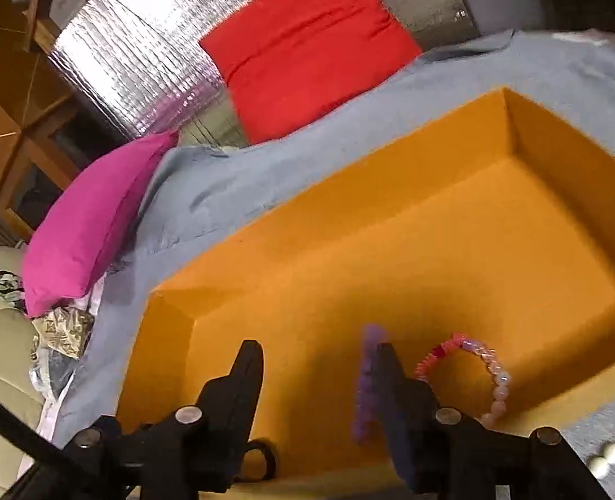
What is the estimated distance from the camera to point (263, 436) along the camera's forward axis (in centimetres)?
20.9

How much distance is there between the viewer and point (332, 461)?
6.71 inches

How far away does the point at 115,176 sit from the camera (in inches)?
21.78

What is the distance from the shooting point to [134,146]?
61.1 centimetres

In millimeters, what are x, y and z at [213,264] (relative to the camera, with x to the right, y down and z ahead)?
(-84, 12, 304)

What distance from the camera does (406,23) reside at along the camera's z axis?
2.248ft

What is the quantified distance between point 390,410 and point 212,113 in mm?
956

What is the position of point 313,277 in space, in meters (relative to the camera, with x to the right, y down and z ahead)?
(0.005, 0.023, 0.288)

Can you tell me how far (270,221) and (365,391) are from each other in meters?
0.15

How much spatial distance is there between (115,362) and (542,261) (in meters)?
0.51

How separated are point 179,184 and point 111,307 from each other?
0.828 ft

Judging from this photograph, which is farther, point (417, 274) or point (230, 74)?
point (230, 74)

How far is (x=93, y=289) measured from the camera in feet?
2.03

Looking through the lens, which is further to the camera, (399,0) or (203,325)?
(399,0)

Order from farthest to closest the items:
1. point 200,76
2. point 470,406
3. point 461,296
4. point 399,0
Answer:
1. point 200,76
2. point 399,0
3. point 461,296
4. point 470,406

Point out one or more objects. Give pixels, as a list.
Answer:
- purple beads (365, 386)

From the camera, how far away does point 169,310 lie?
0.33 meters

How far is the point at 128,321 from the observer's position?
0.48 metres
